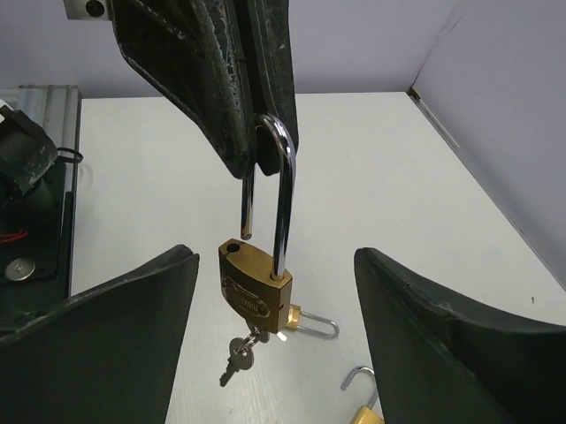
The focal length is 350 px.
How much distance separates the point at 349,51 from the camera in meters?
0.74

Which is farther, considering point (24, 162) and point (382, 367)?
point (24, 162)

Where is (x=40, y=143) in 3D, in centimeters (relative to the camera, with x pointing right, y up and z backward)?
(-26.4, 7.2, -37.7)

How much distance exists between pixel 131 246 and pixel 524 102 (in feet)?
2.26

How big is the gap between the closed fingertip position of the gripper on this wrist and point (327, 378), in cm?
31.0

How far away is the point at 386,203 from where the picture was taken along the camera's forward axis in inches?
23.19

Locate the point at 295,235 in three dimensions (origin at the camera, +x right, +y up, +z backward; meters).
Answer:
(0.022, -0.039, -0.514)

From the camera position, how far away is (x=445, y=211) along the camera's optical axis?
60.3cm

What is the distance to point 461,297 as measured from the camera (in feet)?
0.29

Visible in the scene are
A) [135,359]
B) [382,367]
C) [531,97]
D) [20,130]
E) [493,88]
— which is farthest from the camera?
[493,88]

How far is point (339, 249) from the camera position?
1.680 ft

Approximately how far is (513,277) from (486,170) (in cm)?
24.1

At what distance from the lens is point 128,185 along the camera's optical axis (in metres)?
0.52

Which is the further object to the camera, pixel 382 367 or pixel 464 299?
pixel 382 367

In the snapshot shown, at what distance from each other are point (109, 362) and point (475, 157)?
787 millimetres

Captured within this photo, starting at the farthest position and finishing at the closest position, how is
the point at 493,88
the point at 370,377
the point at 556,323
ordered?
the point at 493,88 > the point at 556,323 > the point at 370,377

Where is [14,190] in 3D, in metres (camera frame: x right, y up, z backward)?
(-0.282, 0.020, -0.364)

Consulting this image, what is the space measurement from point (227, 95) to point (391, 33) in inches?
30.32

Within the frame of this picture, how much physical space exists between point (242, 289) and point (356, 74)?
0.77 metres

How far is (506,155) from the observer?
65.1 cm

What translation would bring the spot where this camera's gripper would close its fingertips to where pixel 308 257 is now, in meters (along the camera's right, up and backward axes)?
(0.041, -0.050, -0.345)

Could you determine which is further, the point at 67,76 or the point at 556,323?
the point at 67,76

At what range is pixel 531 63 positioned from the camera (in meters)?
0.59

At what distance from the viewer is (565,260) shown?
56.8 cm

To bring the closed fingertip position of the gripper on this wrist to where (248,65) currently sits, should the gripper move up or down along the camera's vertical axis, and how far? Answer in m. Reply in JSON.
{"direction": "up", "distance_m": 0.059}

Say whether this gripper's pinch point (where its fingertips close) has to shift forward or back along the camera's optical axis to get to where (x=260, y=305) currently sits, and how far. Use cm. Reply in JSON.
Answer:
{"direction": "back", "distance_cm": 2.1}

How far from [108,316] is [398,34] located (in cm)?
83.0
